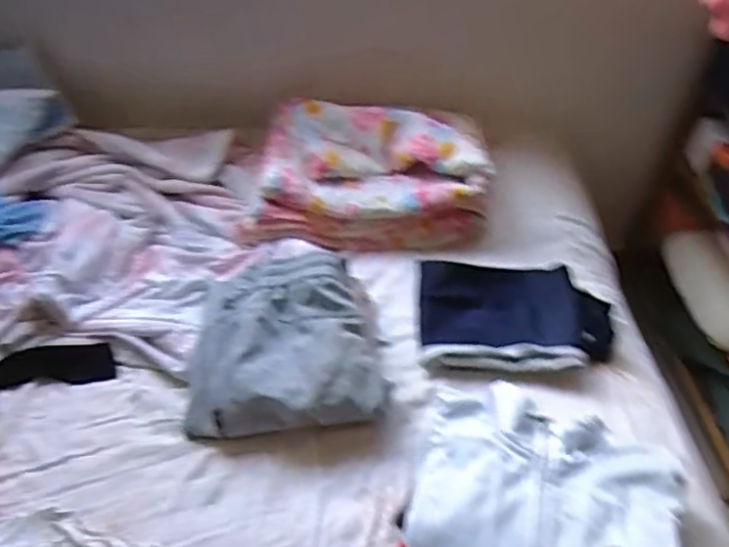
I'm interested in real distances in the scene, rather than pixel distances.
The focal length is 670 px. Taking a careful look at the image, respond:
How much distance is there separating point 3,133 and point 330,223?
0.626m

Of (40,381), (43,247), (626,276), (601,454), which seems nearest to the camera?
(601,454)

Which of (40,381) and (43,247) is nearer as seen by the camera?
(40,381)

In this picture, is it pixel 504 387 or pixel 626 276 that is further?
pixel 626 276

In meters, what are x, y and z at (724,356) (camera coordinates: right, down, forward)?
(0.794, 0.183, 1.441)

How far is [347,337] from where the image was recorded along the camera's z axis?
38.06 inches

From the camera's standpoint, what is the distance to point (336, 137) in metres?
1.330

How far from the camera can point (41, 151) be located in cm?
137.0

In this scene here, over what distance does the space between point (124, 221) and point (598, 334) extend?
0.856 m

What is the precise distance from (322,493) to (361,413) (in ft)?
0.388

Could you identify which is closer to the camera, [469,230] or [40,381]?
[40,381]

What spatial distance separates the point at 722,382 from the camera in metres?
1.458

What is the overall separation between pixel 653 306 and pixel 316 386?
133.3 cm

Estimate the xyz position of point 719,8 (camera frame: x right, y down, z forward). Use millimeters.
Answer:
(612, -457, 1116)

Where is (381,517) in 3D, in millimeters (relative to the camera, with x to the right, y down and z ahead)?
(23, 321, 882)

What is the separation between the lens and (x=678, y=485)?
83.6 centimetres

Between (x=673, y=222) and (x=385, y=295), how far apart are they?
1018 mm

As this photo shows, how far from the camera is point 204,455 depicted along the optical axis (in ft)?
3.132

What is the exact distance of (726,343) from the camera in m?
1.388

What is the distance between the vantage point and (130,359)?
1059mm

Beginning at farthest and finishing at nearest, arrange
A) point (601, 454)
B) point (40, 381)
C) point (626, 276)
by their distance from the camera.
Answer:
point (626, 276) → point (40, 381) → point (601, 454)

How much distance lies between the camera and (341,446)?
3.163 feet

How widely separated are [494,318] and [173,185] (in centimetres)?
65.9
